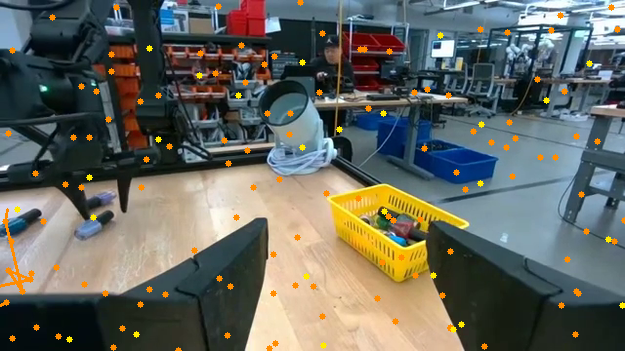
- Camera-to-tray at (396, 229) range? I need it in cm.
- 41.4 centimetres
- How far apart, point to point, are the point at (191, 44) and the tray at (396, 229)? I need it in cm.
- 211.8 centimetres
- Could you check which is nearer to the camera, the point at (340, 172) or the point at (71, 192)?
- The point at (71, 192)
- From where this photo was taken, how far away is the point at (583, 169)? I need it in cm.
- 207.0 centimetres
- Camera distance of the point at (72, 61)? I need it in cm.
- 39.8 centimetres
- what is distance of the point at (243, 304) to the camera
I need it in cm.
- 8.2 centimetres
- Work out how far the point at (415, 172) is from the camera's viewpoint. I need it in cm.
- 299.0 centimetres
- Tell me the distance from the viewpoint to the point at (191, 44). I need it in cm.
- 207.5 centimetres
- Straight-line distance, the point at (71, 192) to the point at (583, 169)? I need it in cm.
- 267.4 centimetres
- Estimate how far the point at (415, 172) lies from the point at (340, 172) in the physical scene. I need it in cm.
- 245.5 centimetres
